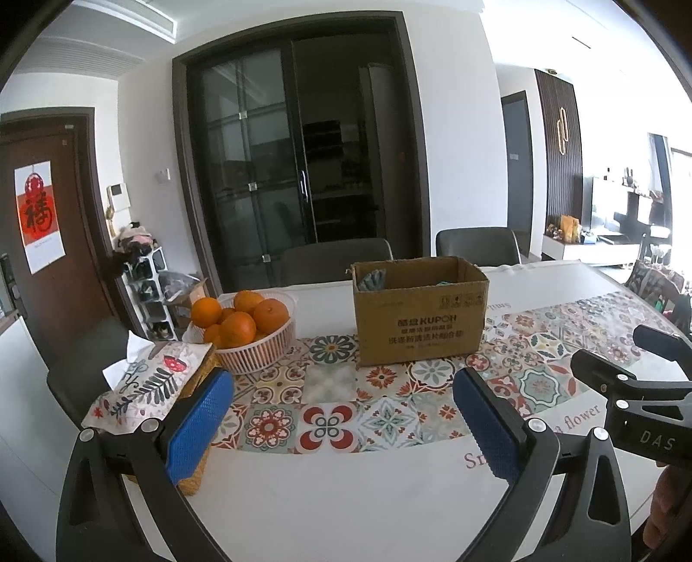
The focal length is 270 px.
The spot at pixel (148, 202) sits 1.469 m from the camera.
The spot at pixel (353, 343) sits 0.556 m from the camera.
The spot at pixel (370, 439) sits 0.340 m from the camera.
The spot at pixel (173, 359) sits 0.322 m from the camera.
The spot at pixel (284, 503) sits 0.253 m from the camera.
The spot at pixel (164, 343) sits 0.346 m from the camera.
